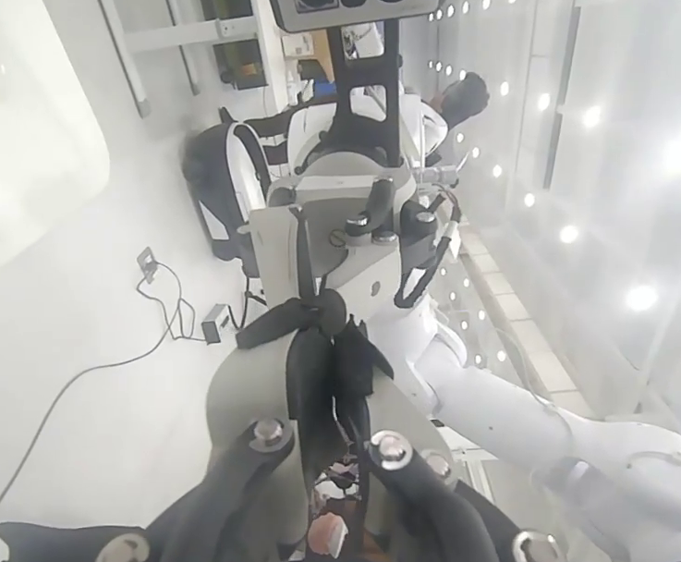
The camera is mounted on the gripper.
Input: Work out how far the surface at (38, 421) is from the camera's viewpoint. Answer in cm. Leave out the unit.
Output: 107.5
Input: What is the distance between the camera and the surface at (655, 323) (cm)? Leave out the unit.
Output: 412.4
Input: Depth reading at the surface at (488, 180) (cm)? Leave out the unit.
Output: 675.7
